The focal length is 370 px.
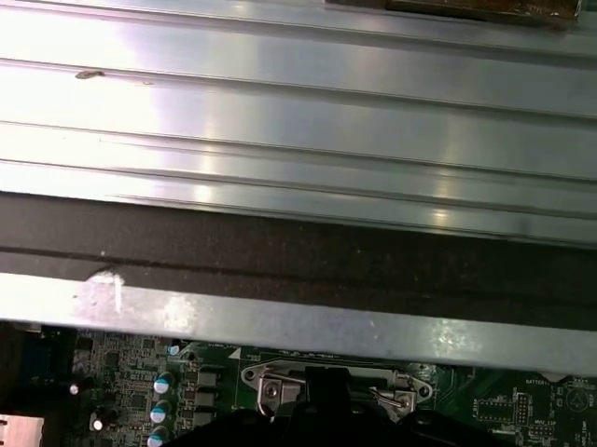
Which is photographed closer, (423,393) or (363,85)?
(423,393)

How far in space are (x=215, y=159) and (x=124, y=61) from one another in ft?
0.281

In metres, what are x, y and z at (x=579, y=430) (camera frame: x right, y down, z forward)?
(0.153, 0.110, 0.199)

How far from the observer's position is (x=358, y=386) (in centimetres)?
19.3

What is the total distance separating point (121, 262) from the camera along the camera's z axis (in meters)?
0.053

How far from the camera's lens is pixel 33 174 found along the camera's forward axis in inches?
9.38

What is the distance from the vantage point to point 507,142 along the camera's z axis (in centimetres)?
23.7

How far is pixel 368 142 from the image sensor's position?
237mm

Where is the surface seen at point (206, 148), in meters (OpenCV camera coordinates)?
(-0.060, -0.052, 0.239)

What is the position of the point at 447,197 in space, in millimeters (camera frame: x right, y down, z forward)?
(97, -20, 239)

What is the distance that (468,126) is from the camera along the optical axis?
0.237m

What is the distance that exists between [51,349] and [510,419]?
0.819 ft

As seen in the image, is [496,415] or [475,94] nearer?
[496,415]

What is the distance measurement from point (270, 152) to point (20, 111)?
0.165 m

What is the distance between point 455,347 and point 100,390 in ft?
0.674

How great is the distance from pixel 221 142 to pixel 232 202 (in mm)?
39

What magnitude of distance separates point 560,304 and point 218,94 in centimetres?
22.6

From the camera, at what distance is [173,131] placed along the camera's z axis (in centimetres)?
23.8

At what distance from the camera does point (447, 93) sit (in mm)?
235

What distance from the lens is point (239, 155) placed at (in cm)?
23.9

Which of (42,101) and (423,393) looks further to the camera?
(42,101)
